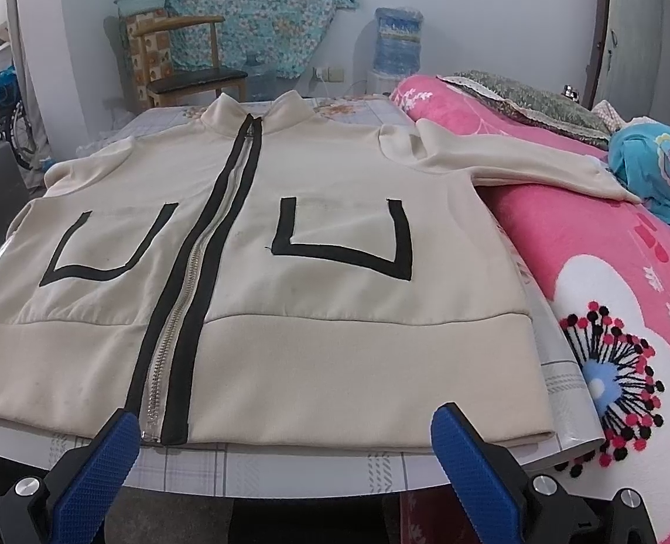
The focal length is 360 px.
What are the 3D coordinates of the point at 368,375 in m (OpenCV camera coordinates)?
(0.021, 0.061, 0.208)

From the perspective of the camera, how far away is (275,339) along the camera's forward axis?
0.220 meters

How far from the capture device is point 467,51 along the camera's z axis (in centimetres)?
175.1

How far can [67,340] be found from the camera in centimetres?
20.5

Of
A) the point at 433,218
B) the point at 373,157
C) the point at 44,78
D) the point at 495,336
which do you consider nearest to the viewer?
the point at 495,336

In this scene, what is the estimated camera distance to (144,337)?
21.5 cm

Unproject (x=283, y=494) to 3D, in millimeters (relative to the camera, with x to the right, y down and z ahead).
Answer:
(-24, 116, 162)

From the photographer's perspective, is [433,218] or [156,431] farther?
[433,218]

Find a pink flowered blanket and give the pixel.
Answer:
[639, 335]

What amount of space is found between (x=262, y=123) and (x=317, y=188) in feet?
0.761

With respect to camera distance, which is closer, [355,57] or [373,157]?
[373,157]

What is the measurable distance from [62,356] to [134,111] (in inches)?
83.94

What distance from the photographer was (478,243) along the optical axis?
29.3 centimetres

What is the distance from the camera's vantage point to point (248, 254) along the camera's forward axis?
278 mm

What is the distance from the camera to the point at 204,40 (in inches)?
65.48

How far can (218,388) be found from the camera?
193 millimetres

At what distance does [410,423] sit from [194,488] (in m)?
0.125

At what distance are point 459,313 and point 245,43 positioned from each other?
6.825 feet
